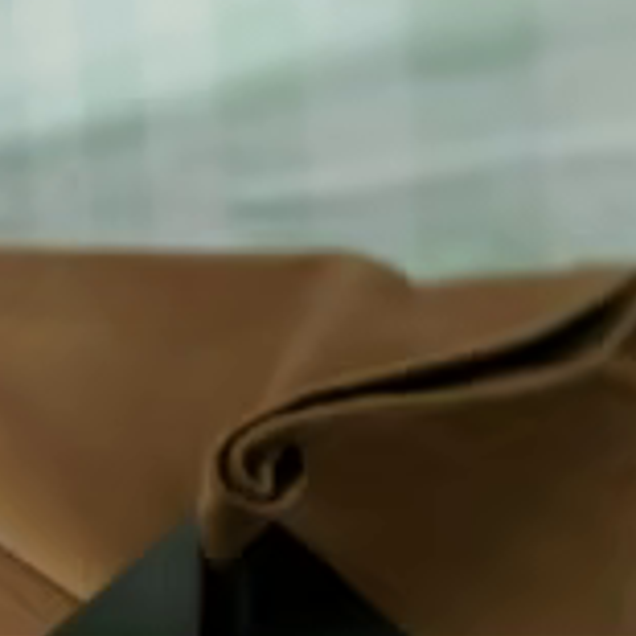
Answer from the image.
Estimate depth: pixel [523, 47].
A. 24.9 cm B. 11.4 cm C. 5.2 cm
A
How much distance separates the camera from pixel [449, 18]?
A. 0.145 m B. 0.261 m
B
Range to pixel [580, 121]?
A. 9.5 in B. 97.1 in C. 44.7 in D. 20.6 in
A
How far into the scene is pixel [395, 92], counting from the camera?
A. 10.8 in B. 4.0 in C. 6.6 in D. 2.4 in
A
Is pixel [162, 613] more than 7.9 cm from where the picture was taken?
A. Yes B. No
A
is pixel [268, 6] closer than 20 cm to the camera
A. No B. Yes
A
